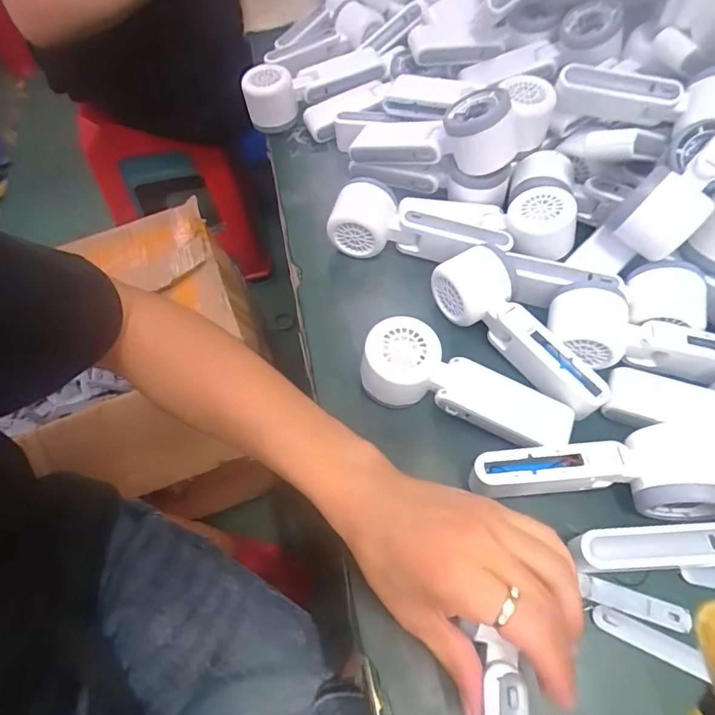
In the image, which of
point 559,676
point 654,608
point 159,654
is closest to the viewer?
point 559,676

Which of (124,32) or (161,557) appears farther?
(124,32)

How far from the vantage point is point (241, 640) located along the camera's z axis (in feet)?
1.367

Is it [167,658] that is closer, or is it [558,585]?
[558,585]

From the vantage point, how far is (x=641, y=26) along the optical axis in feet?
1.552

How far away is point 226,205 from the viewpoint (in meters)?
1.290

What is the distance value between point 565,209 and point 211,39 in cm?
60.4

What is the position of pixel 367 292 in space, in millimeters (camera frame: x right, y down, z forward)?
(10, -63, 457)

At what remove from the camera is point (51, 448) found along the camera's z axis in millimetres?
642

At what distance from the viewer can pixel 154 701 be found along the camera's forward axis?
0.387 m

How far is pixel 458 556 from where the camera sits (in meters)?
0.243

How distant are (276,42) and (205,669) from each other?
657mm

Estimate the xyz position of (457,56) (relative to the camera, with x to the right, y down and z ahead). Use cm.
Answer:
(11.1, -33.2, 52.0)

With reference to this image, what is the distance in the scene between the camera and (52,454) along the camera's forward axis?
644 millimetres

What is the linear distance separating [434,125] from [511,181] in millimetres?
94

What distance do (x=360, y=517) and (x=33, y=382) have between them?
25.5 centimetres

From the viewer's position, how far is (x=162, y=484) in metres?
0.667

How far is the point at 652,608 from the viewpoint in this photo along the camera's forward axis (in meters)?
0.309

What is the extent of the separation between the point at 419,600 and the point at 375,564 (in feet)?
0.102

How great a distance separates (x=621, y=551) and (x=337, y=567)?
653 mm

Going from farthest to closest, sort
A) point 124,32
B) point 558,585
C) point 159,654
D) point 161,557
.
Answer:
point 124,32 > point 161,557 > point 159,654 > point 558,585

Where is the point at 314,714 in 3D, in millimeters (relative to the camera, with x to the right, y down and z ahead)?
(-39, 323, 427)
